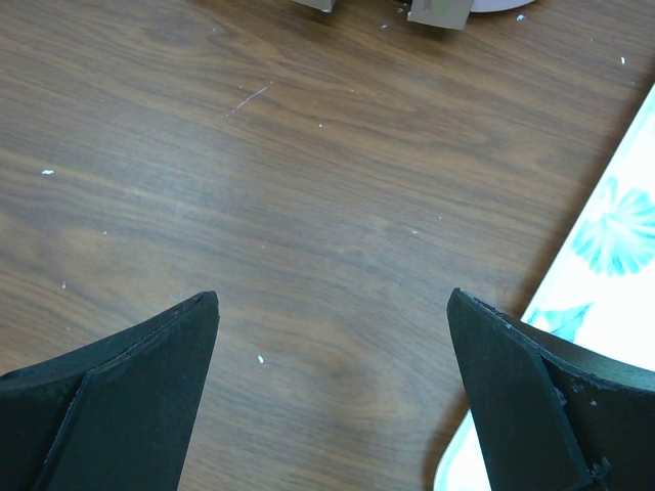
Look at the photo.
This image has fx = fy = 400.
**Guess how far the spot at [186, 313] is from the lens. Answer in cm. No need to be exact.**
12 cm

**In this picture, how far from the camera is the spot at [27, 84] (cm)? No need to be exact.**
31 cm

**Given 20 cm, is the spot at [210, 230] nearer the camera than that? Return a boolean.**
false

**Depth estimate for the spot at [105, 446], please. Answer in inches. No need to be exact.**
3 in

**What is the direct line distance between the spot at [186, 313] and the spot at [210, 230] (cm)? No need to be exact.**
18 cm

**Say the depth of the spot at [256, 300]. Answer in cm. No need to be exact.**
28 cm

